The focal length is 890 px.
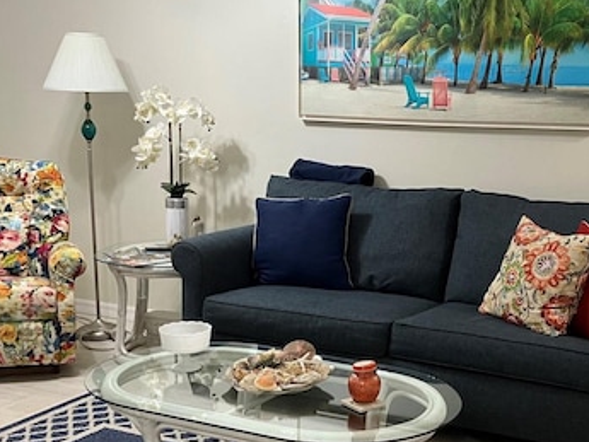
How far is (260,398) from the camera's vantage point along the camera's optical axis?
2.68 metres

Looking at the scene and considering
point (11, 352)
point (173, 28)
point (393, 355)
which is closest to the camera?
point (393, 355)

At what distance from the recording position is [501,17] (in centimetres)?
406

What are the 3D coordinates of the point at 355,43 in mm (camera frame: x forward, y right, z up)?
(4468, 310, 880)

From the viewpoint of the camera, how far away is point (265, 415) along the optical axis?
2.56 meters

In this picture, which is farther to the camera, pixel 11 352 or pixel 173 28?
pixel 173 28

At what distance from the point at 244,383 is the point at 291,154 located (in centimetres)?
224

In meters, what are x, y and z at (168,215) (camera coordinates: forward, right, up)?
(4.72, -0.65, 0.02)

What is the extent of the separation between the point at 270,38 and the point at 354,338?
6.24 feet

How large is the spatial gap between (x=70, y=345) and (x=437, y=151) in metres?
2.00

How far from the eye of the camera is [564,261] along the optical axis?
130 inches

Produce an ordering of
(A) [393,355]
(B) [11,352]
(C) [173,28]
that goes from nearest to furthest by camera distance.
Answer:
(A) [393,355] < (B) [11,352] < (C) [173,28]

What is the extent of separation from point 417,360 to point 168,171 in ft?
7.33

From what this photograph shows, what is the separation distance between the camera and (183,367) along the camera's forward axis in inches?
118

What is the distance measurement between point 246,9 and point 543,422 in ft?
8.96

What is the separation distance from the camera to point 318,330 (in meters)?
3.62

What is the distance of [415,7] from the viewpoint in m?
4.27

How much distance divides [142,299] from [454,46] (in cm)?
210

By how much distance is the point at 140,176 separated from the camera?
5254 mm

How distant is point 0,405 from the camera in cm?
396

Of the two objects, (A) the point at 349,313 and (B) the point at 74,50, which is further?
(B) the point at 74,50

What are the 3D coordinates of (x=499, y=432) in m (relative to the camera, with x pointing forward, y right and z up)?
(3.29, 0.78, -0.81)
